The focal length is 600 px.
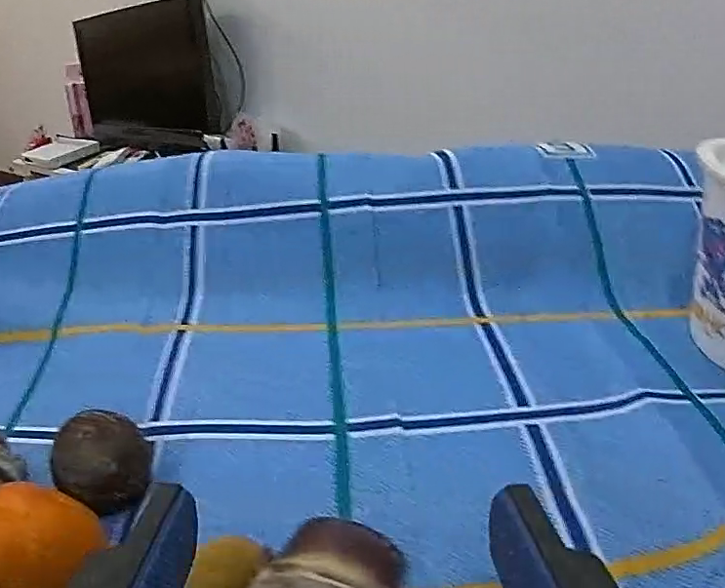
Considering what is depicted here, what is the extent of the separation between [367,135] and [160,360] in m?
1.36

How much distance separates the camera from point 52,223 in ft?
1.14

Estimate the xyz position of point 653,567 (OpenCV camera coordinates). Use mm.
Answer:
(94, 84, 160)

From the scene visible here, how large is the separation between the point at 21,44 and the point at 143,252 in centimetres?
307.0

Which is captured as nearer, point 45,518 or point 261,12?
point 45,518

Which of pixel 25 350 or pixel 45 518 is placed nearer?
pixel 45 518

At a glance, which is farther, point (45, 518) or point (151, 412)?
point (151, 412)

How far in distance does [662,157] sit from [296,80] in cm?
142.5

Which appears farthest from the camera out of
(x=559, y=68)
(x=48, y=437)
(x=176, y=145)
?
(x=176, y=145)

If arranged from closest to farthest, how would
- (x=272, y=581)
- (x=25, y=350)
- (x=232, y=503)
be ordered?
(x=272, y=581)
(x=232, y=503)
(x=25, y=350)

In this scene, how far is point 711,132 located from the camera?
1011mm

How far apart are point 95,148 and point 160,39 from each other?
0.58 m

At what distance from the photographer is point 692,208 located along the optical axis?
326mm

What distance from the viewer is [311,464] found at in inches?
8.48

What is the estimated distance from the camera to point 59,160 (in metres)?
1.99

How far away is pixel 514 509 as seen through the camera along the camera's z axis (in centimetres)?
10.3

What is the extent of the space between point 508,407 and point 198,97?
168.6cm

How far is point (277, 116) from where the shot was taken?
1719mm

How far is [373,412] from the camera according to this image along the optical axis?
9.41 inches

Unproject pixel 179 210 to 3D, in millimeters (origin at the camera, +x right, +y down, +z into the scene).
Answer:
(-109, -52, 346)

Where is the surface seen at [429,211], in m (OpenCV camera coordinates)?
(0.038, -0.047, 0.332)

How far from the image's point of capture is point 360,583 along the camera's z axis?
0.451 feet

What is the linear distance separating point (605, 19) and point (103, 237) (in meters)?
1.10
